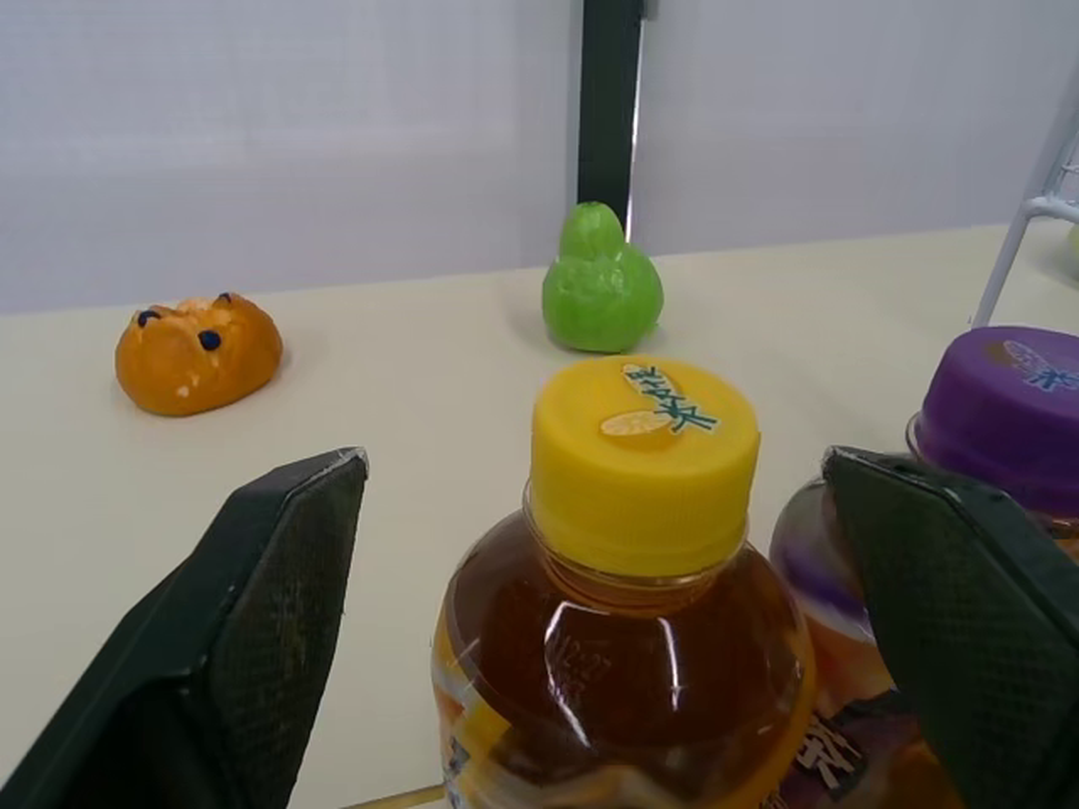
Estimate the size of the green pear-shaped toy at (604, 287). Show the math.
Physical size ≈ 7.2 cm
Edge pixels: (583, 350), (623, 237)
Size in the image = √((623 - 583)² + (350 - 237)²) = 120 px
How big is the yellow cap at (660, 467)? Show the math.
Physical size ≈ 2.5 cm
Edge pixels: (531, 460), (752, 472)
Size in the image = √((752 - 531)² + (472 - 460)²) = 221 px
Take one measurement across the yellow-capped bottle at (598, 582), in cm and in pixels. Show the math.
Physical size ≈ 5.0 cm
Edge pixels: (450, 582), (779, 582)
Size in the image = 779 - 450 = 329 px
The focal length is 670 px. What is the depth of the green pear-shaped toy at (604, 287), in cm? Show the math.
Depth = focal length × physical size / size in the image = 670 × 7.2 / 120 = 40.2 cm
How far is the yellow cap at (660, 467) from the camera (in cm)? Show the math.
Depth = focal length × physical size / size in the image = 670 × 2.5 / 221 = 7.6 cm
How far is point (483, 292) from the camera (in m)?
0.488
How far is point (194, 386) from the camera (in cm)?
34.1
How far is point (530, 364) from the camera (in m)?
0.398
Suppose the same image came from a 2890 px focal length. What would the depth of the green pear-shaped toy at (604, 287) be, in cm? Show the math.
Depth = focal length × physical size / size in the image = 2890 × 7.2 / 120 = 173.4 cm
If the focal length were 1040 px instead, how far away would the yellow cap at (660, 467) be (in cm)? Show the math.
Depth = focal length × physical size / size in the image = 1040 × 2.5 / 221 = 11.8 cm
